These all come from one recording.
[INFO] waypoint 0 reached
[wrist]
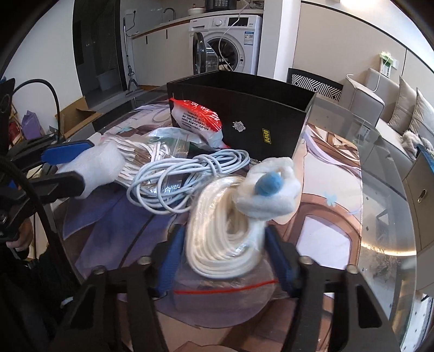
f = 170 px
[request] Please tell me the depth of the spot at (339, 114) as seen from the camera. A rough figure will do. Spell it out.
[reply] Forty-two centimetres.
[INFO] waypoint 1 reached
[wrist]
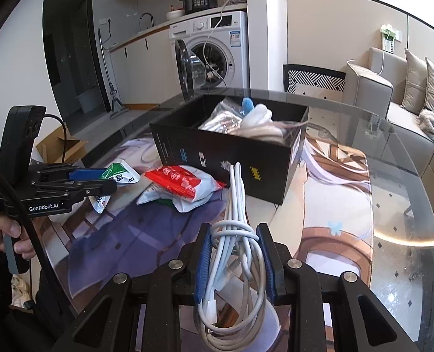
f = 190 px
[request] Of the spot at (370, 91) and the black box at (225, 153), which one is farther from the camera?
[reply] The spot at (370, 91).
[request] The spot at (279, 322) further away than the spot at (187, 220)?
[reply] No.
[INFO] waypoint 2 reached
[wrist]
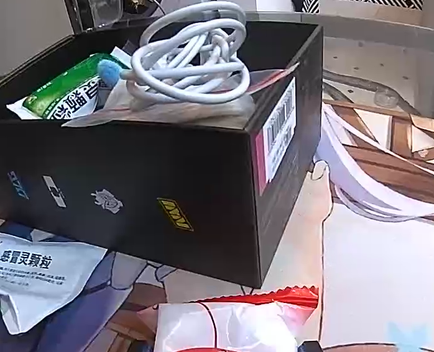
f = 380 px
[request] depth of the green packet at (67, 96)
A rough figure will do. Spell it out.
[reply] Eighteen centimetres.
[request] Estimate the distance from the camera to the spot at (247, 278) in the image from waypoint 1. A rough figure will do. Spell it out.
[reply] Nine centimetres.
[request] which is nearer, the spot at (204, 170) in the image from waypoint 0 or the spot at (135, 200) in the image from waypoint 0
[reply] The spot at (135, 200) in the image from waypoint 0.
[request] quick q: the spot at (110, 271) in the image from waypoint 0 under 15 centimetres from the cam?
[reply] Yes.
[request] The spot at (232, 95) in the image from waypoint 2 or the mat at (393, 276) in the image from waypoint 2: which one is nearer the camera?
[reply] The spot at (232, 95) in the image from waypoint 2.
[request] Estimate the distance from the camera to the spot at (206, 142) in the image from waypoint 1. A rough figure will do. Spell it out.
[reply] Nineteen centimetres.
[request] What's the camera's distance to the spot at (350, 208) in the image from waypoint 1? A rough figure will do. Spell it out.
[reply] Seventeen centimetres.
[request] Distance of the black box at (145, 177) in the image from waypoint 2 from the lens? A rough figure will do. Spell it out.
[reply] Thirteen centimetres.
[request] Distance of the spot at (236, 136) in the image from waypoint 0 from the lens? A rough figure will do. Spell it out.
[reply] Nineteen centimetres.
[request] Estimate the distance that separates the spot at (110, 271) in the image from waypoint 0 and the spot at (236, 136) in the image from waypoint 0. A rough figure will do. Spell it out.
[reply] Eighteen centimetres.
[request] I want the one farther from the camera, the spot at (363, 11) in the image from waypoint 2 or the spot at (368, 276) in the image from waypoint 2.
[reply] The spot at (363, 11) in the image from waypoint 2.
